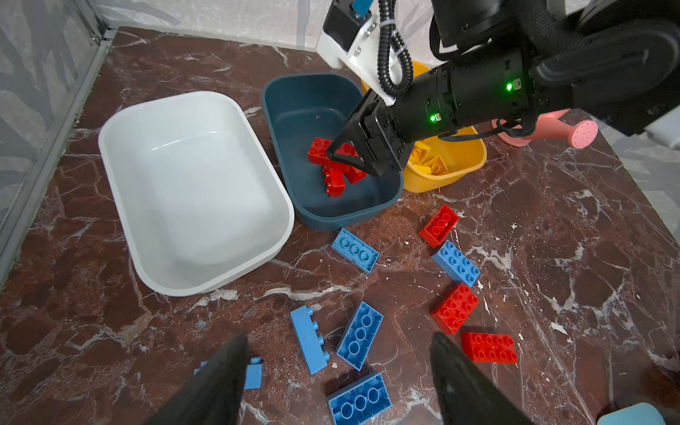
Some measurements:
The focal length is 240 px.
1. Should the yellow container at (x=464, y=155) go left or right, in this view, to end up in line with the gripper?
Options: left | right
left
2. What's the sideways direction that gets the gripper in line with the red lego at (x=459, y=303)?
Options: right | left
right
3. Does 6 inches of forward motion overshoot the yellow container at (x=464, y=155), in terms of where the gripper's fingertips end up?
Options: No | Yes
No
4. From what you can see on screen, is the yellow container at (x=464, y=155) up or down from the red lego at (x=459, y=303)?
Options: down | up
up
